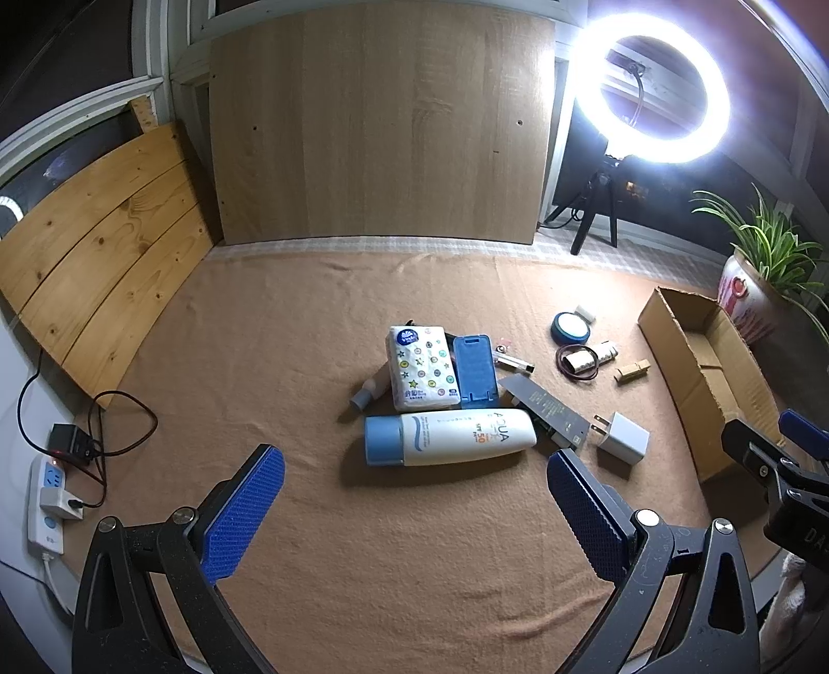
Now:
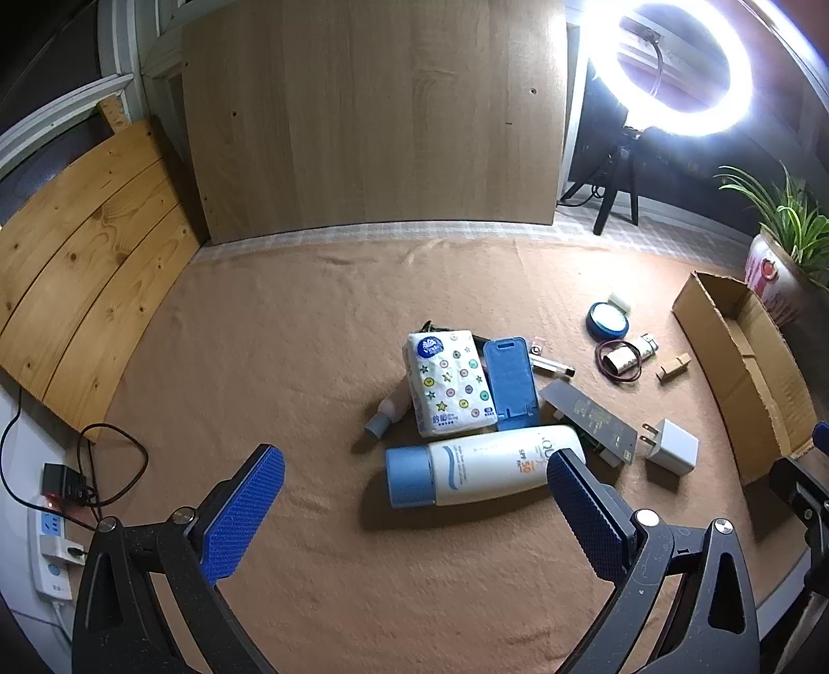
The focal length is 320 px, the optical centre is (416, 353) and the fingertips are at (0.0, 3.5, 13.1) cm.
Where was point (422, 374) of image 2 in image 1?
[399, 357]
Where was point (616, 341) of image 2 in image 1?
[577, 346]
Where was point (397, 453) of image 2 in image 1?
[374, 421]
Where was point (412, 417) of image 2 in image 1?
[389, 394]
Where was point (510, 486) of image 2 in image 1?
[467, 453]
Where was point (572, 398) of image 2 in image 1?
[529, 390]
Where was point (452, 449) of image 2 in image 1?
[419, 419]
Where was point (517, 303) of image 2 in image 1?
[490, 310]
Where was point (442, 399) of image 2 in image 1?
[414, 378]
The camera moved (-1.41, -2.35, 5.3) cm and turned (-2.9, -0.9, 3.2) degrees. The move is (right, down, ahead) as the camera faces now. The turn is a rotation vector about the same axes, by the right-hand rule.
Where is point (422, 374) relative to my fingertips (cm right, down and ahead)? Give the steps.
In image 1: (399, 357)
Lens distortion: small
Without the rotation = (399, 357) rotated by (2.9, 0.9, -3.2) degrees = (404, 342)
Disparity in y = 342 - 374 = -32 px
Pixels from centre = 342 - 353 = -11 px
Depth = (focal length * move down - pixels from centre * move ahead) / disparity = (320 * (-2.35) - (-11) * 5.3) / (-32) = (-752 - (-58.3)) / (-32) = -693.7 / (-32) = 21.7 cm
Right of the camera = (x - centre x) * depth / focal length = (422 - 416) * 21.7 / 320 = 0.4 cm
Down from the camera = (y - centre y) * depth / focal length = (374 - 353) * 21.7 / 320 = 1.4 cm
From the fingertips = (right, down, depth) - fingertips = (0.4, 1.4, 21.7) - (0.0, 3.5, 13.1) = (0.4, -2.1, 8.6) cm
Between the fingers? no
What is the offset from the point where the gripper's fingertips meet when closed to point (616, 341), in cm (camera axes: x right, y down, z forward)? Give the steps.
In image 1: (577, 346)
Lens distortion: too large to triangulate
Estimated depth: about 27.8 cm
Right of the camera: about 20.3 cm
Down from the camera: about -1.2 cm
From the fingertips = (right, down, depth) - fingertips = (20.3, -1.2, 27.8) - (0.0, 3.5, 13.1) = (20.3, -4.7, 14.7) cm
Between the fingers? no
